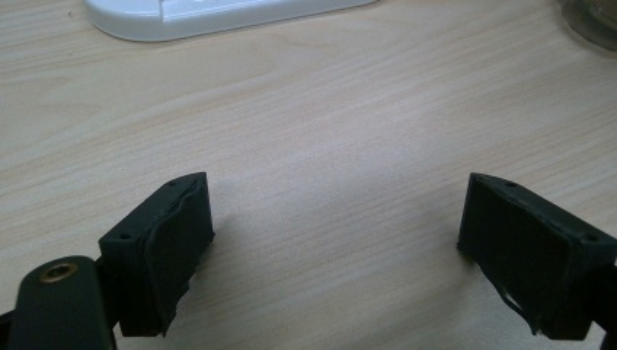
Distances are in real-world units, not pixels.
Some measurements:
Query: What distance is there between the point at (544, 309) and the point at (572, 69)? No need to be exact. Tell me briefly.
Result: 13 centimetres
Query: Can you tell me whether the point at (300, 306) or the point at (507, 76) is closer to the camera? Tell me briefly.
Result: The point at (300, 306) is in front.
Query: Need to know if the point at (544, 309) is further from the camera than the point at (453, 235). (Y/N)
Result: N.
Query: distance from camera to the point at (572, 69)? No need to be exact. Tell me briefly.
Result: Roughly 14 centimetres from the viewpoint.
